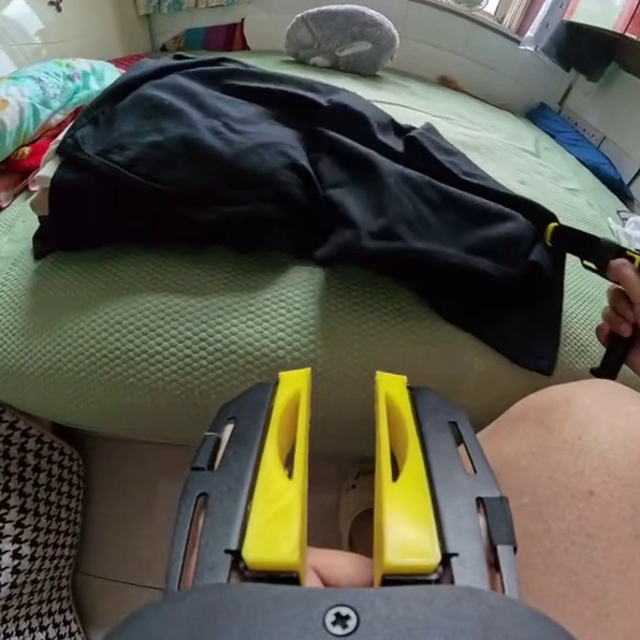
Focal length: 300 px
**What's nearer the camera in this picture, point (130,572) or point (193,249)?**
Point (193,249).

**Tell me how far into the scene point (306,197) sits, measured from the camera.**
28.7 cm.

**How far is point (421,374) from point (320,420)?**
10.4 cm.

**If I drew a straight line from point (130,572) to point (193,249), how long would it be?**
67.7 cm.

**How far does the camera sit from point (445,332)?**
26.9 cm.

